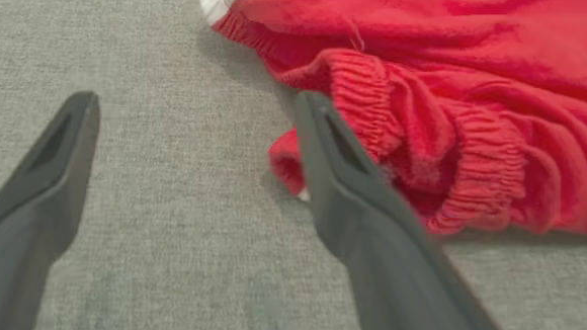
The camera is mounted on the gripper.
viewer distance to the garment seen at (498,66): 19.7 cm
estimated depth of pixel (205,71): 20.5 cm
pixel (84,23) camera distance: 20.6 cm
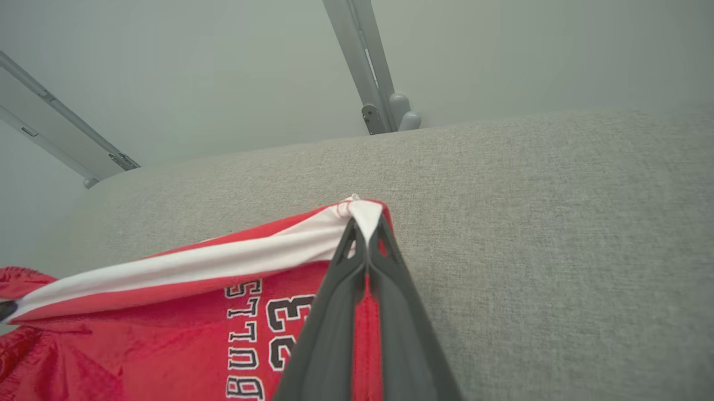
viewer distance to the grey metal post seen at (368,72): 47.2 cm
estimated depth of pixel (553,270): 13.8 cm
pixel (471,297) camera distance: 14.3 cm
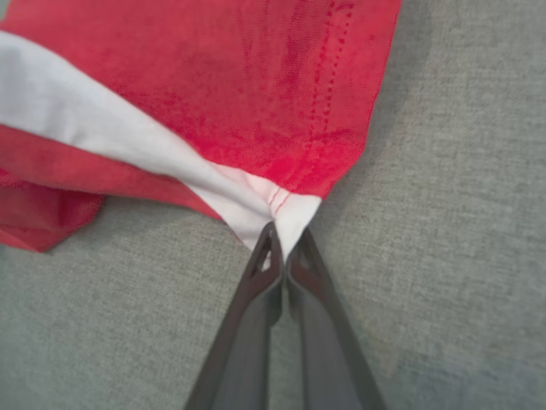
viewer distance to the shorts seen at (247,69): 10.0 cm
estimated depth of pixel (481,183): 8.8 cm
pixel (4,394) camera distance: 13.4 cm
